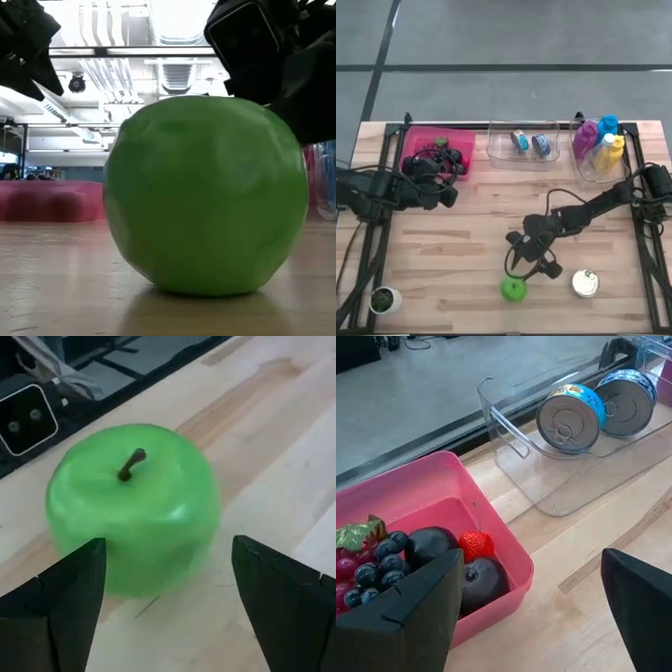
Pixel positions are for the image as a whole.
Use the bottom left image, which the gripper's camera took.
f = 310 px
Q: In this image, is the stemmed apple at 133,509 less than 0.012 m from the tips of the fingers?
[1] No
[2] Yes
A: [1] No
